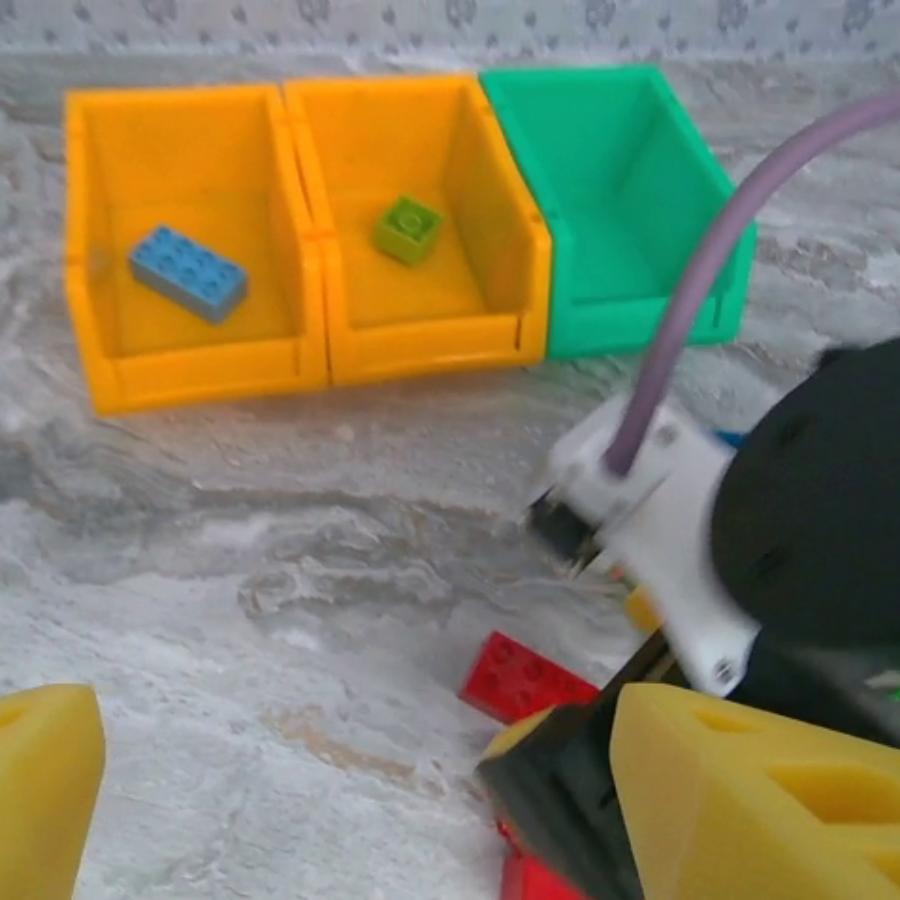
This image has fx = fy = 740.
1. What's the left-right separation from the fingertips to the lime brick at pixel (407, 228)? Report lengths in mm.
right 32 millimeters
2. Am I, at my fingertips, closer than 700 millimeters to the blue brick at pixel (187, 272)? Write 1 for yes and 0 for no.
1
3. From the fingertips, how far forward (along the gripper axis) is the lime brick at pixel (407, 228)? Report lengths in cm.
39.6 centimeters
